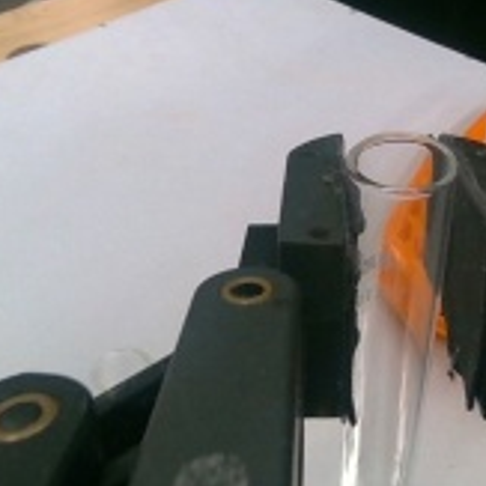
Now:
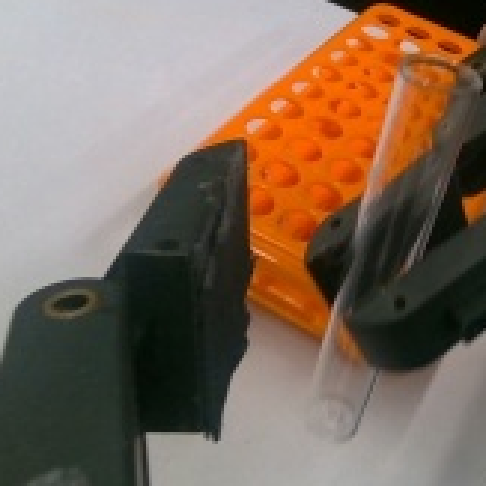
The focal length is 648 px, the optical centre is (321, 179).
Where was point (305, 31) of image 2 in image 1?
[464, 89]
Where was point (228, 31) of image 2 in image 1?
[393, 90]
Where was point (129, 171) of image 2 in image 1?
hidden
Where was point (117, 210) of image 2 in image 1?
hidden
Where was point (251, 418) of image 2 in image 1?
[457, 447]
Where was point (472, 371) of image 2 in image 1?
out of view
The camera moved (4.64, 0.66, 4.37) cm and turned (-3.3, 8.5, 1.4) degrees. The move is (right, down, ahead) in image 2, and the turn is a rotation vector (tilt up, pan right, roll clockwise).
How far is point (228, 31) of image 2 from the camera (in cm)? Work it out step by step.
Match in image 1: (393, 90)
Lens distortion: small
Without the rotation = (393, 90) rotated by (3.3, -8.5, -1.4) degrees = (294, 52)
Disparity in x = 294 − 228 = 66 px
Pixels from centre = 294 − 321 = -27 px
Depth = (focal length × move right − pixels from centre × move ahead) ÷ disparity = (648 × 4.64 − (-27) × 4.37) ÷ 66 = (3006.72 − (-117.99)) ÷ 66 = 3124.71 ÷ 66 = 47.3 cm
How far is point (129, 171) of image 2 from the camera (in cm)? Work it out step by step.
Match in image 1: hidden, so can't triangulate
Estimated depth ≈ 33.9 cm
